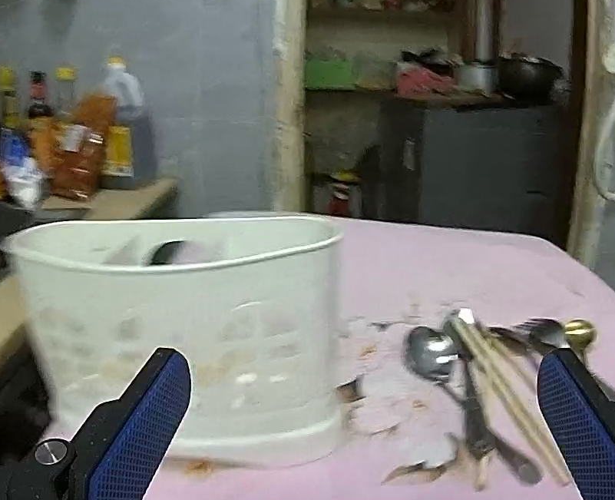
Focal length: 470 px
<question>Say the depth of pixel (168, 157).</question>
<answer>93.6 cm.</answer>
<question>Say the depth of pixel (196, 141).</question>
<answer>92.7 cm.</answer>
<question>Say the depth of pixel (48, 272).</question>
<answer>21.2 cm.</answer>
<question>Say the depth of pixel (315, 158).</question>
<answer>217.8 cm.</answer>
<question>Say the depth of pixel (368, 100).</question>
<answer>214.9 cm.</answer>
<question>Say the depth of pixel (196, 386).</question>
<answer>23.2 cm.</answer>
